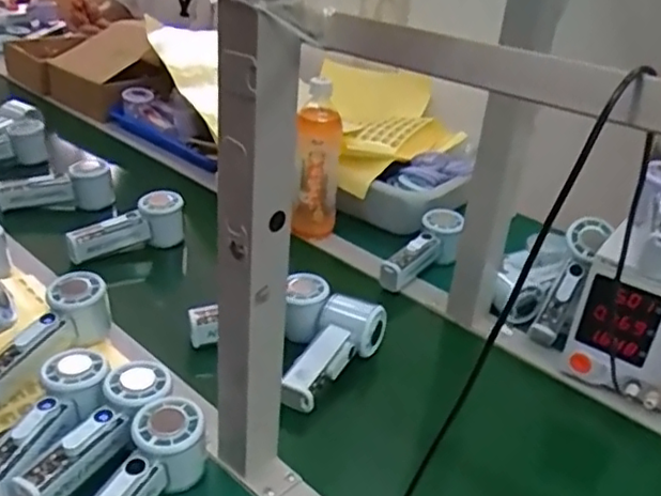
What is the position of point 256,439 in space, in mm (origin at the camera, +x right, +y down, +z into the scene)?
(-63, 164, 575)

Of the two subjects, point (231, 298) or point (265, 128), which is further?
point (231, 298)

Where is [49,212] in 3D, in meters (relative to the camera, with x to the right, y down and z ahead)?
(-0.431, -0.055, 1.035)

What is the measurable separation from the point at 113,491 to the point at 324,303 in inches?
12.53

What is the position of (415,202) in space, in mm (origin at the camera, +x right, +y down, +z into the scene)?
(122, -65, 971)

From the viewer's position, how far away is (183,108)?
1313mm

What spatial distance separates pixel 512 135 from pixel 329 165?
289 millimetres

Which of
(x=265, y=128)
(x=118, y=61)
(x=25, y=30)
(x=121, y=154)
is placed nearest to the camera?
(x=265, y=128)

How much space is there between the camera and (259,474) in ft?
1.91

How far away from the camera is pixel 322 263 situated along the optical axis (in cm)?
98.9

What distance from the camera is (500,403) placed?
892mm

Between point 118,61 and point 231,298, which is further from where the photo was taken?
point 118,61

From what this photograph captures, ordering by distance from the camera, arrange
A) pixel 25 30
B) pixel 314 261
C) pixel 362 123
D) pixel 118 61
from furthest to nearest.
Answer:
pixel 25 30
pixel 118 61
pixel 362 123
pixel 314 261

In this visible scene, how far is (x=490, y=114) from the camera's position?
70.8cm

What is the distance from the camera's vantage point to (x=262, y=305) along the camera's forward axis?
19.61 inches

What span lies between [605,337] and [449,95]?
58.8 centimetres

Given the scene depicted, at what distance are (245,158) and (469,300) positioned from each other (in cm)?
45.0

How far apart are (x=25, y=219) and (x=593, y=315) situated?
0.82 m

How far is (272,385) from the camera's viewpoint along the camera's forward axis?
55.9 cm

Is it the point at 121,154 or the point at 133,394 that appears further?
the point at 121,154

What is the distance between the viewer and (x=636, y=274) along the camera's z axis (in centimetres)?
65.6

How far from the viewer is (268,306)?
1.656ft

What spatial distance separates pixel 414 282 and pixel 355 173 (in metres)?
0.18
